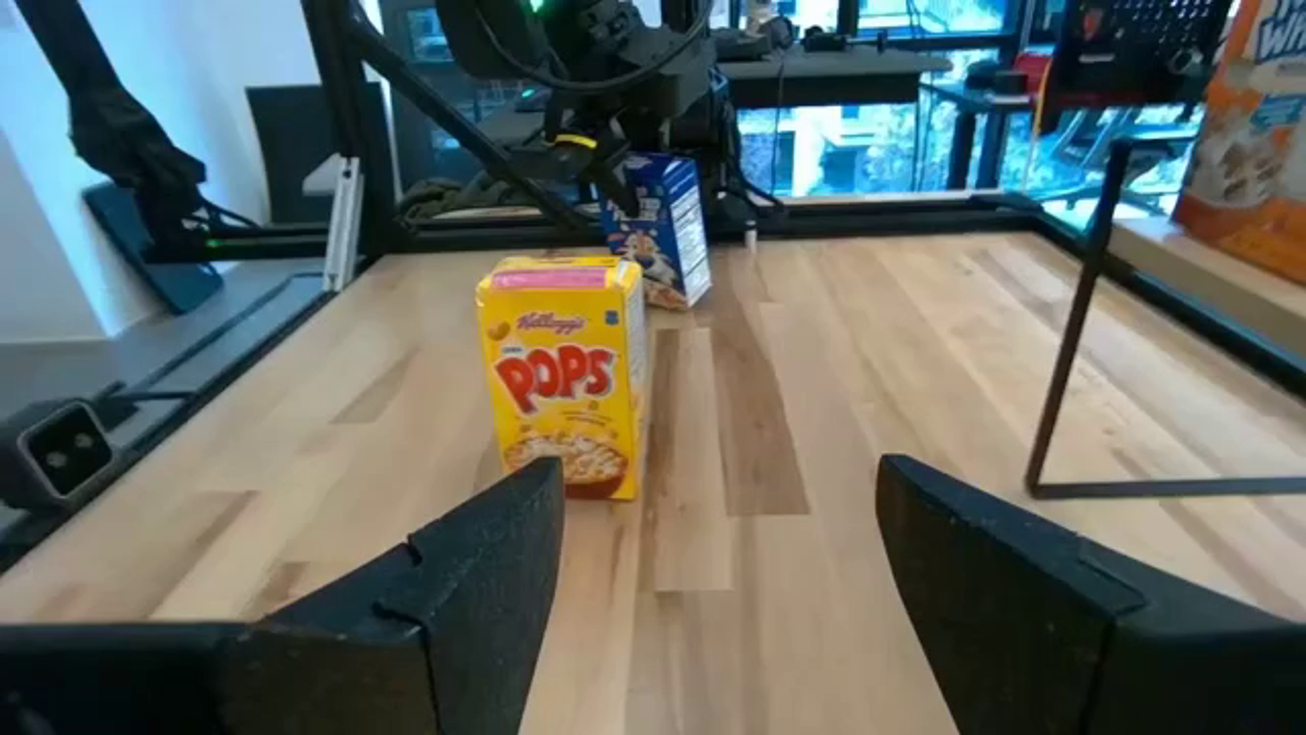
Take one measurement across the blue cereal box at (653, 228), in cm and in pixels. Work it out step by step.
Physical size ≈ 12.3 cm
Edges: (646, 154), (661, 305)
Apparent size = √((661 − 646)² + (305 − 154)²) = 152 px
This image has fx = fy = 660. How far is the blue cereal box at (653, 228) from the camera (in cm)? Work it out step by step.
Depth = focal length × physical size / apparent size = 660 × 12.3 / 152 = 53.4 cm
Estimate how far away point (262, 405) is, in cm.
46.8
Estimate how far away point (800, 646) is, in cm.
27.4
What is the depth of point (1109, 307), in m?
0.550
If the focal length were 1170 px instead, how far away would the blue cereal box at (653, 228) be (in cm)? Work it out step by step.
Depth = focal length × physical size / apparent size = 1170 × 12.3 / 152 = 94.7 cm
